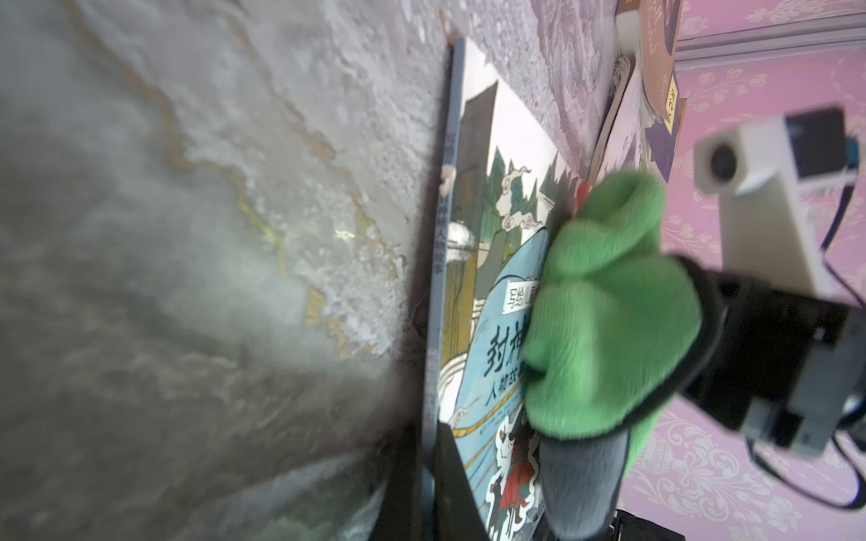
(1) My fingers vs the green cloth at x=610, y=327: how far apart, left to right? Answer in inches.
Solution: 3.3 inches right.
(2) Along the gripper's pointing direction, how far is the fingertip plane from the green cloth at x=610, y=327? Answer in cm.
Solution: 5.2 centimeters.
